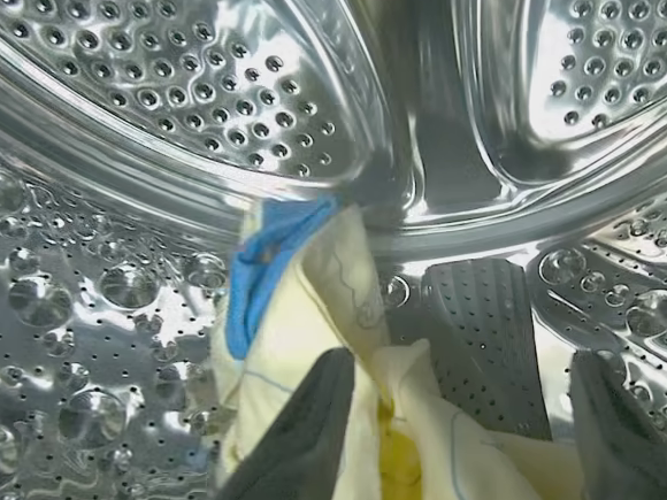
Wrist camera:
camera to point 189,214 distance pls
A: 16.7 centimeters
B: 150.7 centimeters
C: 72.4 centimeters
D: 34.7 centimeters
D

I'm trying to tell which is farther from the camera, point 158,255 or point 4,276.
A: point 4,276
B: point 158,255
B

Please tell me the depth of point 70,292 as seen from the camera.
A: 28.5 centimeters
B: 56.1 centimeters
A

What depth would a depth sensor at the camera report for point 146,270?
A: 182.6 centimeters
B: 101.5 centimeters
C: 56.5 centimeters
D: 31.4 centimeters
D

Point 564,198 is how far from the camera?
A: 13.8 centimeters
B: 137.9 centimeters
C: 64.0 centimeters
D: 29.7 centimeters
D

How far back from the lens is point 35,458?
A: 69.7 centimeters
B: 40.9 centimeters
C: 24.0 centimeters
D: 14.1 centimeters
C

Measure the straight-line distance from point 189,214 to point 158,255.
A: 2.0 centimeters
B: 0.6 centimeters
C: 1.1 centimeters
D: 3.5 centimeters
D

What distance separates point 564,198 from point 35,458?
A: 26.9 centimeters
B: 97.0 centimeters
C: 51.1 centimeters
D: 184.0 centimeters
A

